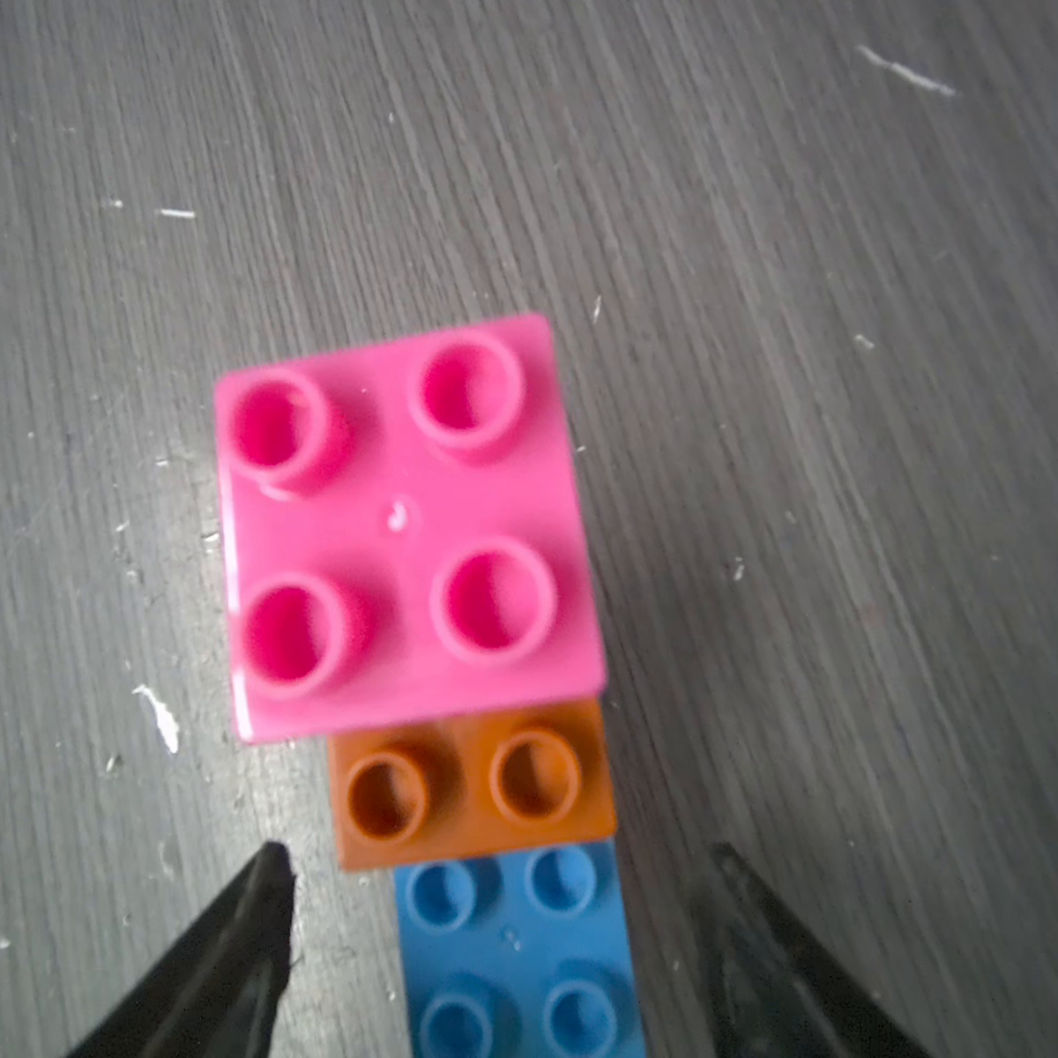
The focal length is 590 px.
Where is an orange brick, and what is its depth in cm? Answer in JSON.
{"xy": [459, 787], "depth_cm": 6.6}
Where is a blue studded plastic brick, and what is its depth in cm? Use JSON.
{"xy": [512, 927], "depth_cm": 7.6}
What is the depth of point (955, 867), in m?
0.11
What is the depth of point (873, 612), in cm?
11.7
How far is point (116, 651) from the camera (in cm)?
13.2
